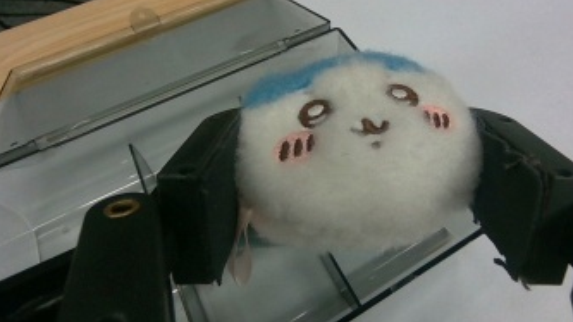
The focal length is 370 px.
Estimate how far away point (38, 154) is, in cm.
16.1
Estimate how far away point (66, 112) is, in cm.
22.0
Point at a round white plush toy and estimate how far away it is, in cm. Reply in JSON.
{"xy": [358, 154], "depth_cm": 7.0}
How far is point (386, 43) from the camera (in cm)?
25.5
